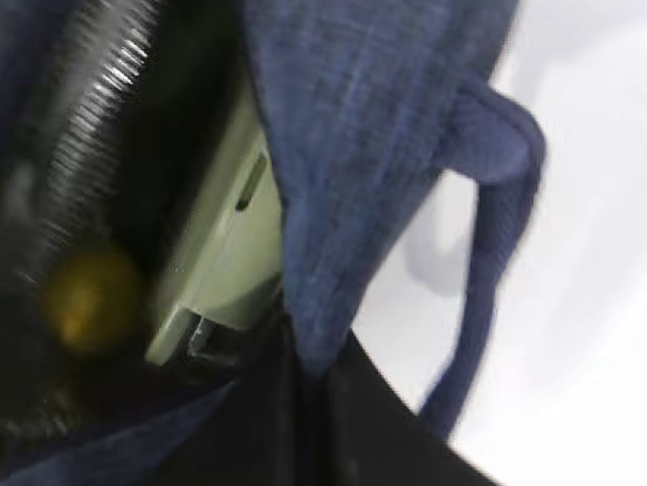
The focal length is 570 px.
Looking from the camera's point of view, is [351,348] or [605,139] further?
[605,139]

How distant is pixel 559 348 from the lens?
227mm

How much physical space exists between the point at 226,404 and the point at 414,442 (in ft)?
0.090

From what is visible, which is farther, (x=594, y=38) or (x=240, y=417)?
(x=594, y=38)

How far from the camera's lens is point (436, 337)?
23.9cm

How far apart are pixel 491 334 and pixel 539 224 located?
0.047 m

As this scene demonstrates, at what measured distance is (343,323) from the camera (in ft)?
0.346

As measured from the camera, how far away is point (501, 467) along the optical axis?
236 millimetres

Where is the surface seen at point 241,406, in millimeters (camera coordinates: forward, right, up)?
(83, -12, -24)

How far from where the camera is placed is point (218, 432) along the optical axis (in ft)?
0.252

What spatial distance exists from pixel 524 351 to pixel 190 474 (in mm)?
190

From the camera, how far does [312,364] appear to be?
9.9 cm

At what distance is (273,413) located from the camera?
81mm

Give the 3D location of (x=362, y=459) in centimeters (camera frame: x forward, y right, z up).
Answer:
(7.1, 0.5, -2.6)

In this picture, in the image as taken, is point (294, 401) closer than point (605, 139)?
Yes

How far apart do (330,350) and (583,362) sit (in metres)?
0.163

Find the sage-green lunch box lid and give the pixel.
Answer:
[228,246]

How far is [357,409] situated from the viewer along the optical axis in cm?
8.3
